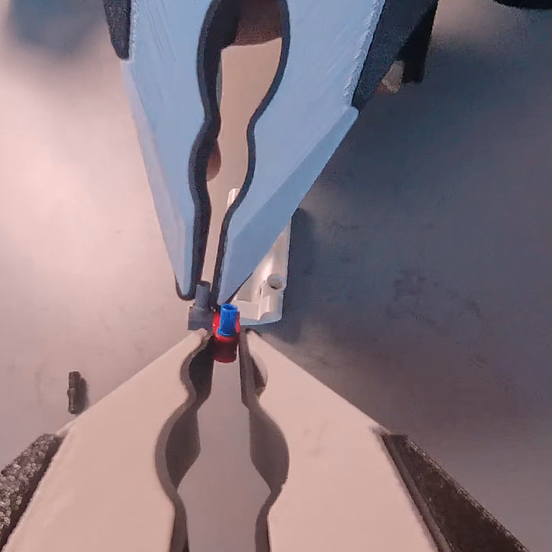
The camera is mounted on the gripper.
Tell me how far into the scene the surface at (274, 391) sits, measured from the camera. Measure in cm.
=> about 10.8 cm
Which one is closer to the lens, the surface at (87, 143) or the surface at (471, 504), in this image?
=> the surface at (471, 504)
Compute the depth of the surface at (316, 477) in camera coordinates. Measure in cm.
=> about 8.3 cm
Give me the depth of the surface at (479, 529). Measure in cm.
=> about 7.5 cm
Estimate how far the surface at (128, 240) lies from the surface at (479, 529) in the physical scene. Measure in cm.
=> about 18.3 cm
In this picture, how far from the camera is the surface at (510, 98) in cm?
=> about 23.2 cm
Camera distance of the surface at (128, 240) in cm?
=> about 22.2 cm
